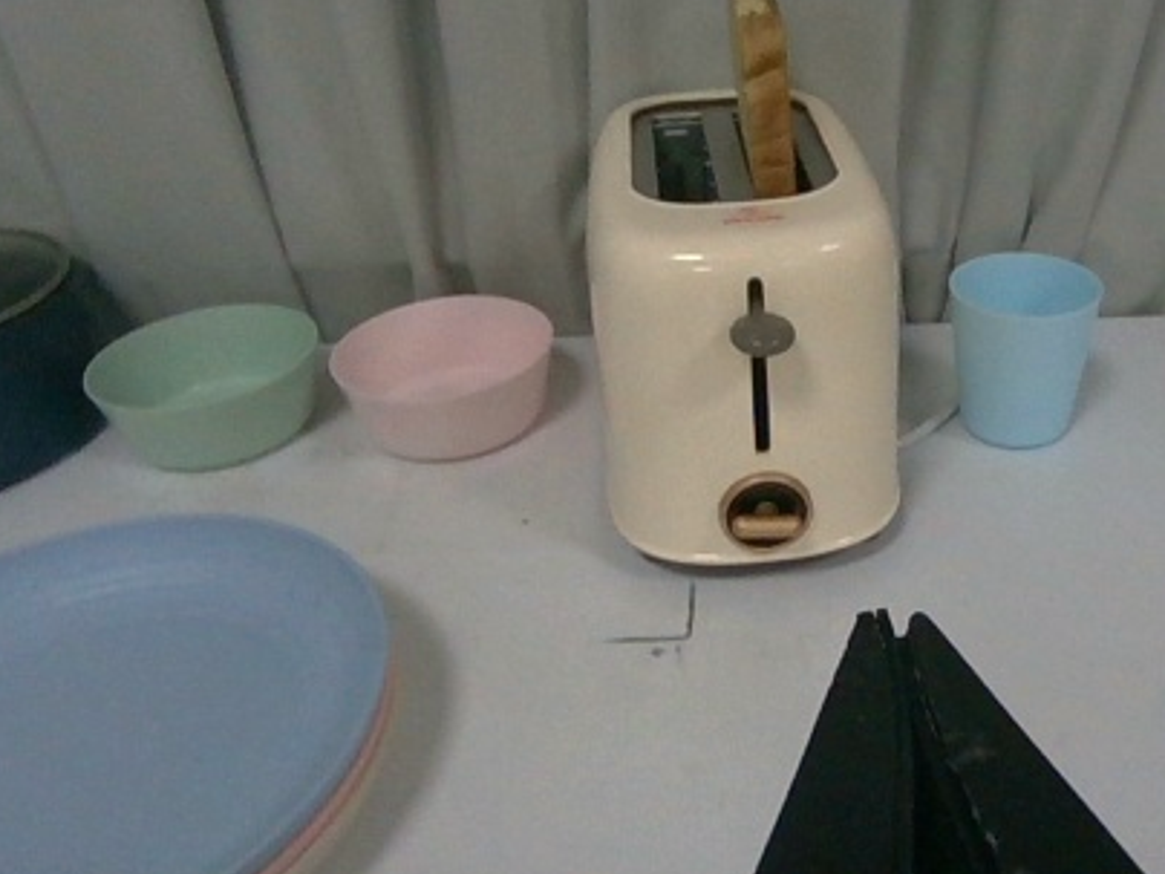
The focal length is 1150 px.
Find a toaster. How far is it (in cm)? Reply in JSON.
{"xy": [742, 307], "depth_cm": 44.2}
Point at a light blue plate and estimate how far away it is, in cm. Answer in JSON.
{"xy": [90, 725], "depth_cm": 43.5}
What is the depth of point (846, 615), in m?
0.485
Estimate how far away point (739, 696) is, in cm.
44.6
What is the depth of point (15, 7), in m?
0.570
